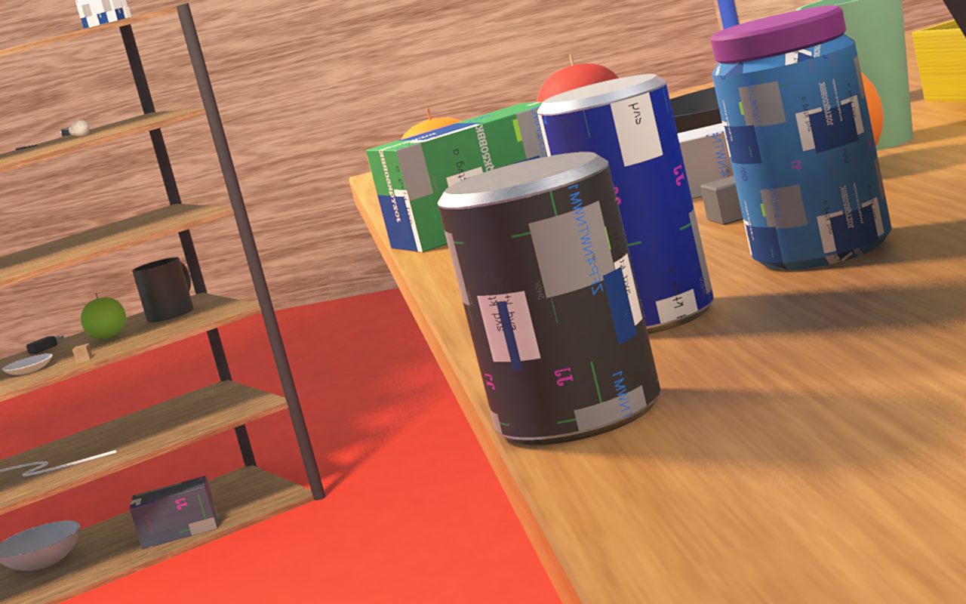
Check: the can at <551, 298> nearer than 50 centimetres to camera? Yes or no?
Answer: No.
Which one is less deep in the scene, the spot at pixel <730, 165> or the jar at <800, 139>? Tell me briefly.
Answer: Closer: the jar at <800, 139>
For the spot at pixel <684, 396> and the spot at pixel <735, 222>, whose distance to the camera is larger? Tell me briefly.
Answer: The spot at pixel <735, 222>, by depth.
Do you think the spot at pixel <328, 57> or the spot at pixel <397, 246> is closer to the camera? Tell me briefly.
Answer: The spot at pixel <397, 246> is in front.
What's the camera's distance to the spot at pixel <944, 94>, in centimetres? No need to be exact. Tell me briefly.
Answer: Somewhere near 133 centimetres.
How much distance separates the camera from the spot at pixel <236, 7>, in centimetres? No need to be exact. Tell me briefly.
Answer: The spot at pixel <236, 7> sits about 432 centimetres away.
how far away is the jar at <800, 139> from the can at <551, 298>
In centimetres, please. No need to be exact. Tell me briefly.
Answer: Best guess: 25 centimetres.
